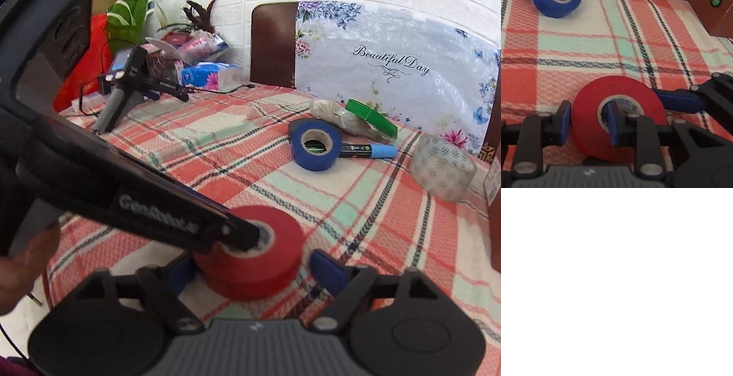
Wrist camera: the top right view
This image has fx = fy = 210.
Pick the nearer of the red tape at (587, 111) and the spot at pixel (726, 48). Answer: That's the red tape at (587, 111).
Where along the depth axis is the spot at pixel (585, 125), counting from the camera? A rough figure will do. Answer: 14 centimetres from the camera.
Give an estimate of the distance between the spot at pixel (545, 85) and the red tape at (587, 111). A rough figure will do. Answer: The distance is about 5 centimetres.
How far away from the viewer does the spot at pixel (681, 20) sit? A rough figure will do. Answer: It's 30 centimetres away.
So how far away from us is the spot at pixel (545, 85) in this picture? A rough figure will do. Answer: It's roughly 17 centimetres from the lens.
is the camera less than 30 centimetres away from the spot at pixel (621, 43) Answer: yes
